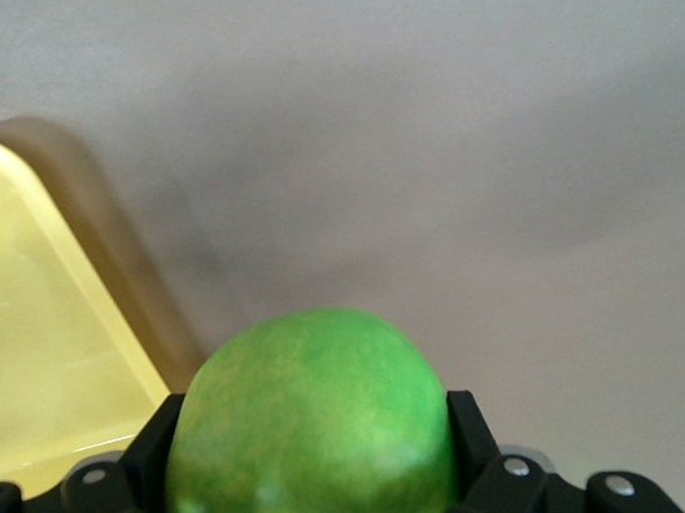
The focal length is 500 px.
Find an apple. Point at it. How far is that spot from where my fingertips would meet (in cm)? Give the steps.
Where the fingertips would meet: pixel (320, 407), depth ≈ 16.4 cm
Apple: pixel (314, 420), depth ≈ 11.5 cm
Ahead = object depth - fingertip depth = 11.5 - 16.4 = -4.9 cm
Right of the fingertips ≈ 0.2 cm
Down from the fingertips ≈ -1.5 cm
Straight-line distance = sqrt(ahead^2 + right^2 + down^2) = sqrt((-4.9)^2 + 0.2^2 + (-1.5)^2) = 5.1 cm
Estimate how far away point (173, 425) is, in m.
0.13
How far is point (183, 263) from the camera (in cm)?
32.1
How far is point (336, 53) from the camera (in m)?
0.27
